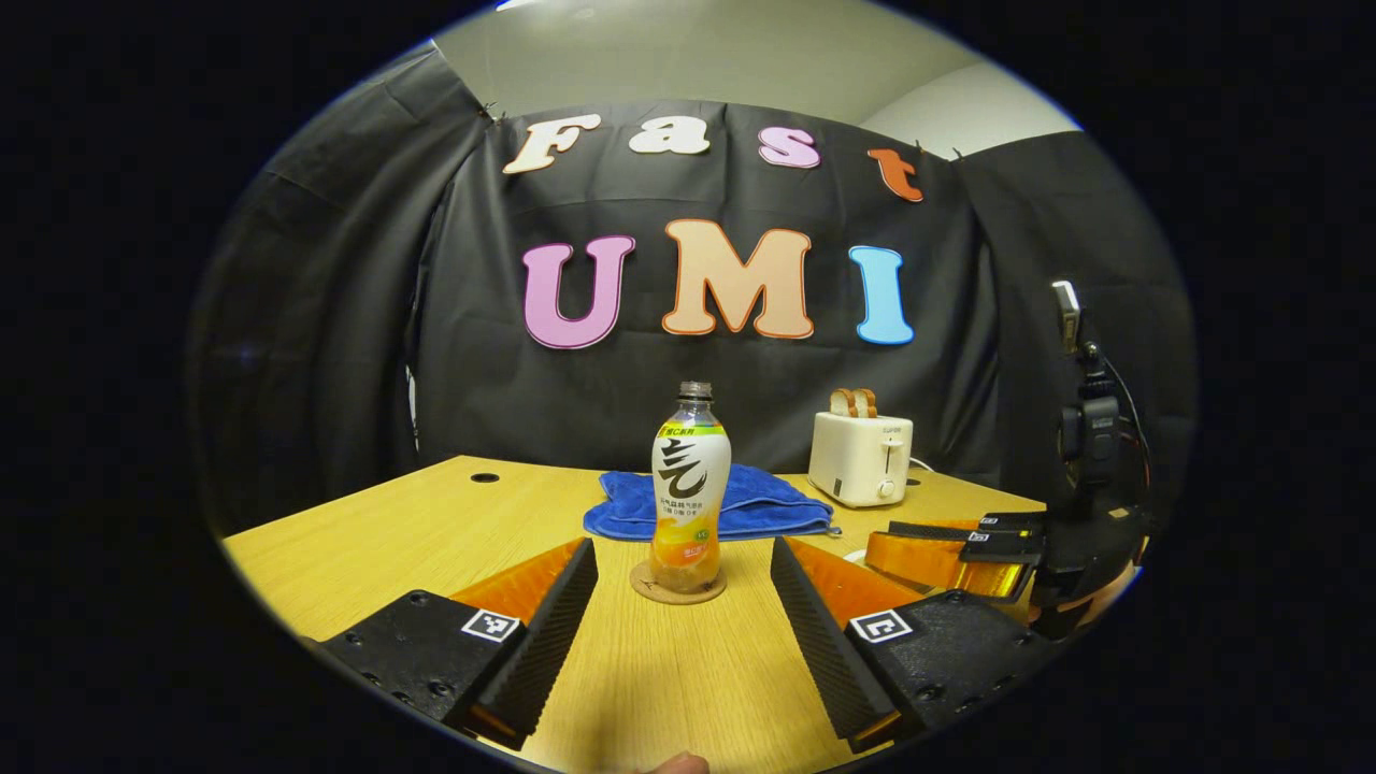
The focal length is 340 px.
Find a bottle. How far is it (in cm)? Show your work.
Location: (690, 455)
Edges: (654, 486), (725, 488)
Size in pixels = √((725 − 654)² + (488 − 486)²) = 71 px
True size ≈ 5.2 cm
Depth = focal length × true size / size in pixels = 340 × 5.2 / 71 = 24.9 cm
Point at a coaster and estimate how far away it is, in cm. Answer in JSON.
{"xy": [642, 582], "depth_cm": 25.9}
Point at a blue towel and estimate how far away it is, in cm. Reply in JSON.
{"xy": [767, 509], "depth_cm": 40.2}
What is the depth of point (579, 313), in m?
0.726
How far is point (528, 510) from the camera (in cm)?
41.3
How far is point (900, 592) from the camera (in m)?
0.082
